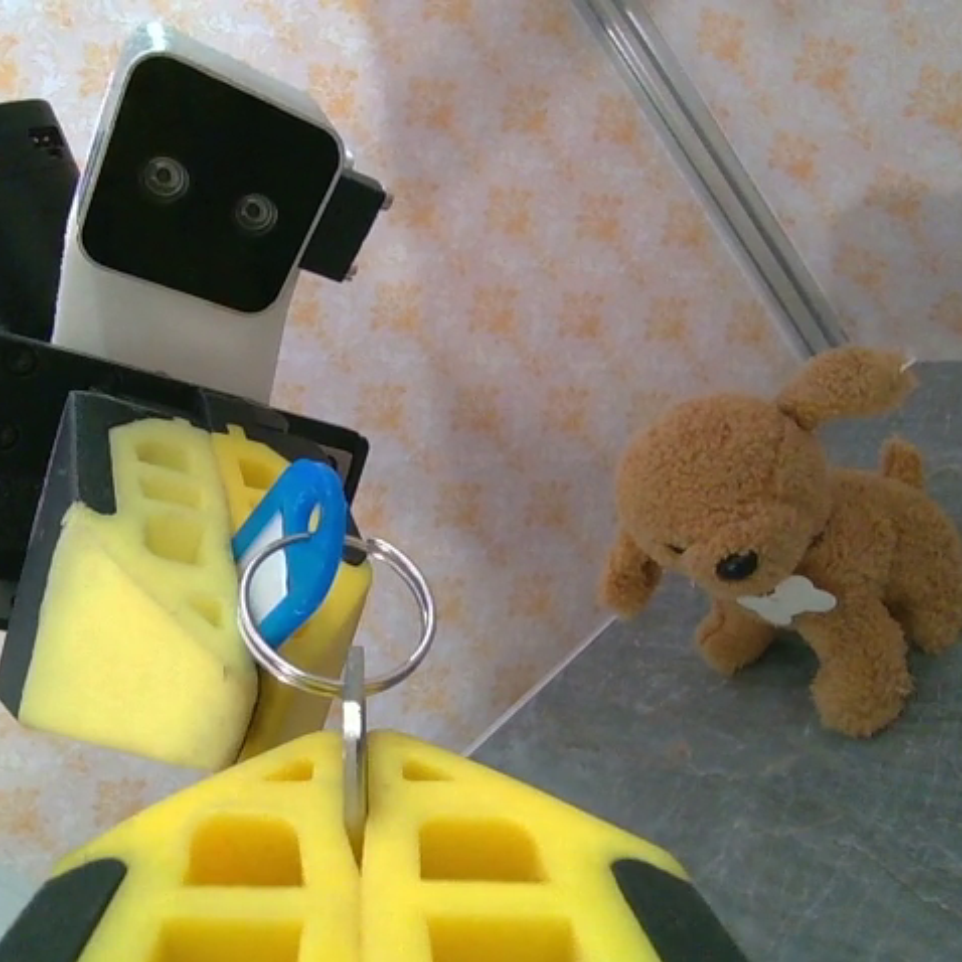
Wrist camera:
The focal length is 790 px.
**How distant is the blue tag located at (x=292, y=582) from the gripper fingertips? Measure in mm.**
It's 25 millimeters.

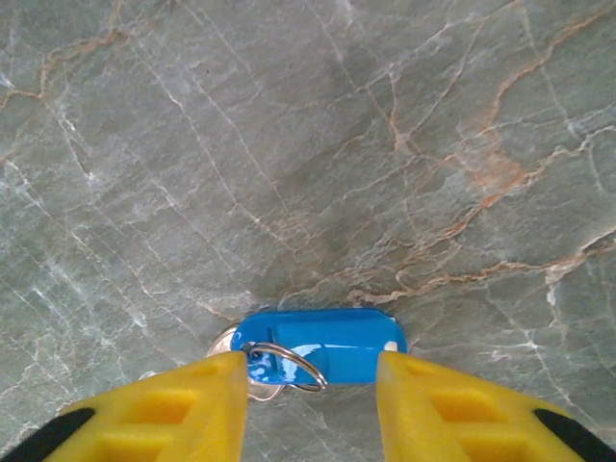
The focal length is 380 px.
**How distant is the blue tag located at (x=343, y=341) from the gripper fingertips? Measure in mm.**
It's 11 millimeters.

